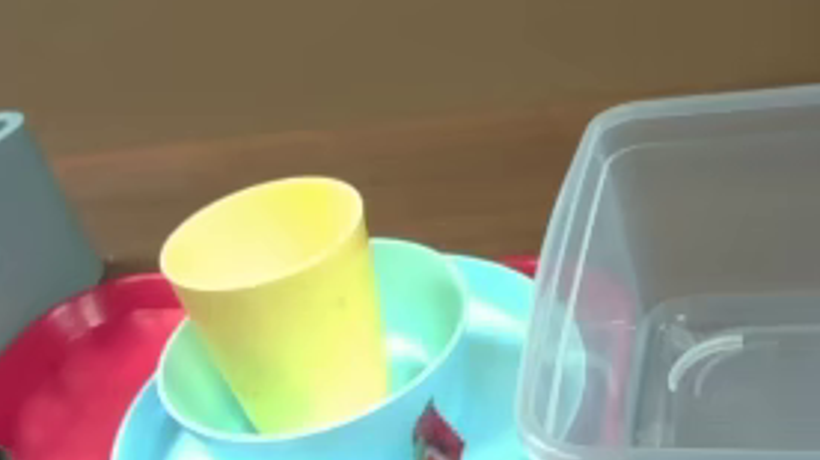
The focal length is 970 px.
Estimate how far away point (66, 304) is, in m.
0.483
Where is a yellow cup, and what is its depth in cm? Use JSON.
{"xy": [298, 381], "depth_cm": 34.0}
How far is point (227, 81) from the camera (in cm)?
67.3
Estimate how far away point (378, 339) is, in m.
0.357
